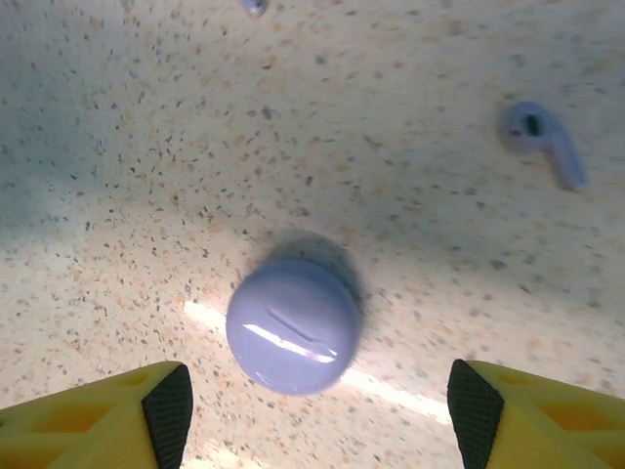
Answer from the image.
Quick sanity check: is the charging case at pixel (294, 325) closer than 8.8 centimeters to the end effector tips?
yes
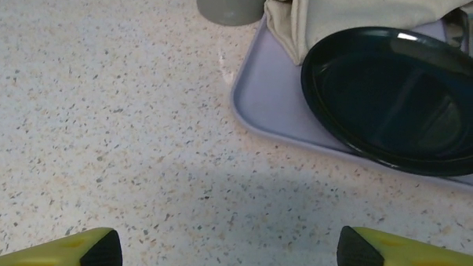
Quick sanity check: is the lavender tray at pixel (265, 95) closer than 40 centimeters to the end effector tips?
yes
